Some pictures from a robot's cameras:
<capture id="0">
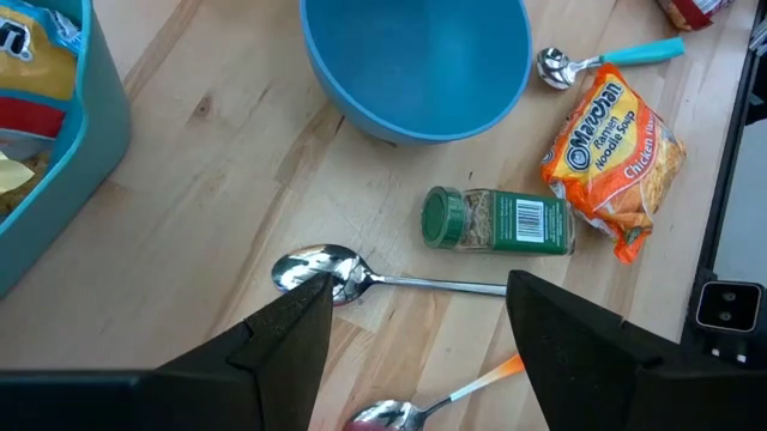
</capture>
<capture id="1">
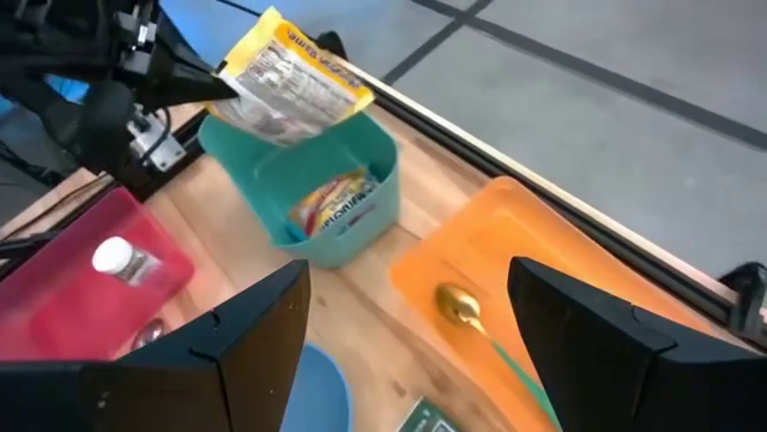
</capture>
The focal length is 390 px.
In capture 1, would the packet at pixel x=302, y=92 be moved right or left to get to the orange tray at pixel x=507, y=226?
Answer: right
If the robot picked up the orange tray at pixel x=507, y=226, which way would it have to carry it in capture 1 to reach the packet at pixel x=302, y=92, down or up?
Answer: up
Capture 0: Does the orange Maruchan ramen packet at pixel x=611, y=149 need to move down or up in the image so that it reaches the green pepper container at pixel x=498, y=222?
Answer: down
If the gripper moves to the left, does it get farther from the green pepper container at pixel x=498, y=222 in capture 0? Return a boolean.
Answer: True
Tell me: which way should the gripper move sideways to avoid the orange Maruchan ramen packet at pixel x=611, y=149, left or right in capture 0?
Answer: left
